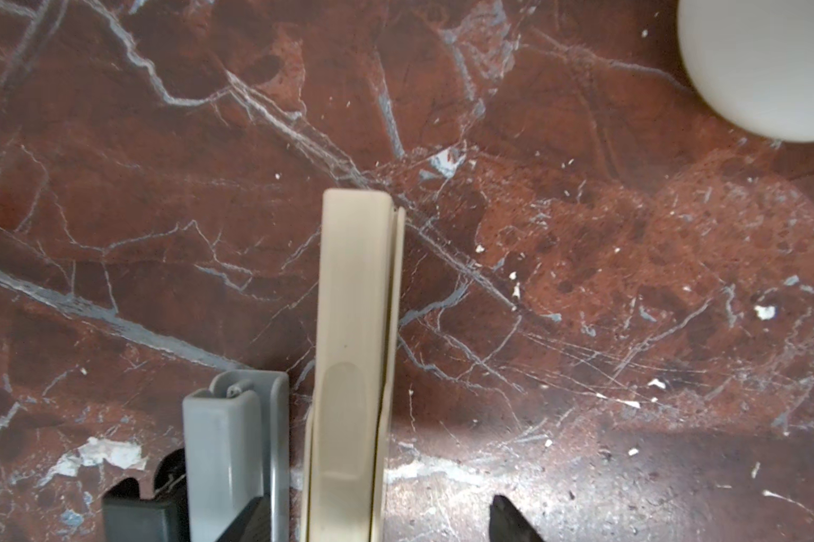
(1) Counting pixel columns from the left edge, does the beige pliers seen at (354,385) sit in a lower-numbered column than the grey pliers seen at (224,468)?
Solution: no
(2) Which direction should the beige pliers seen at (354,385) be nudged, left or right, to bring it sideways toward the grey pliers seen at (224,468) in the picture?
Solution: left
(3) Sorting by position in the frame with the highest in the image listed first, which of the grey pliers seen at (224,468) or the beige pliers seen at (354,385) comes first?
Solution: the beige pliers
